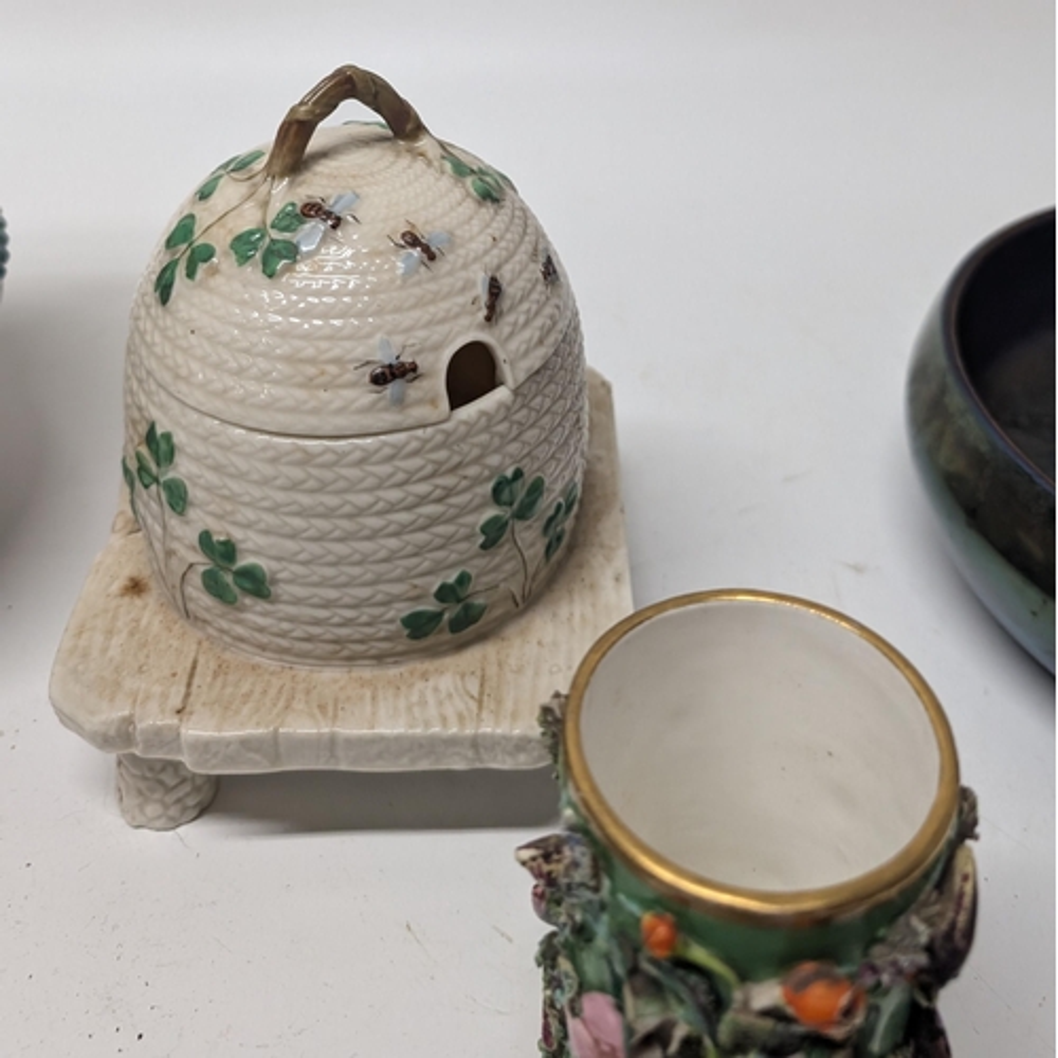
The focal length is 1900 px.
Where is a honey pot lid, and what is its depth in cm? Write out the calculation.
Location: (345, 278)
Edge pixels: (134, 312), (549, 244)
Apparent size = √((549 - 134)² + (312 - 244)²) = 421 px
Physical size ≈ 9.2 cm
Distance = focal length × physical size / apparent size = 1900 × 9.2 / 421 = 41.5 cm
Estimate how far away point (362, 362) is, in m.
0.408
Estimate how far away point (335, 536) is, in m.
0.420
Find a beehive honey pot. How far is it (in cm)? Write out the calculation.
Location: (343, 472)
Edge pixels: (280, 764), (413, 111)
Apparent size = √((413 - 280)² + (764 - 111)²) = 666 px
Physical size ≈ 15.1 cm
Distance = focal length × physical size / apparent size = 1900 × 15.1 / 666 = 43.1 cm
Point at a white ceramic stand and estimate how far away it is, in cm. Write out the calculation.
Location: (326, 712)
Edge pixels: (68, 724), (631, 606)
Apparent size = √((631 - 68)² + (724 - 606)²) = 575 px
Physical size ≈ 13.4 cm
Distance = focal length × physical size / apparent size = 1900 × 13.4 / 575 = 44.3 cm
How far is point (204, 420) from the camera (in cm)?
41.8
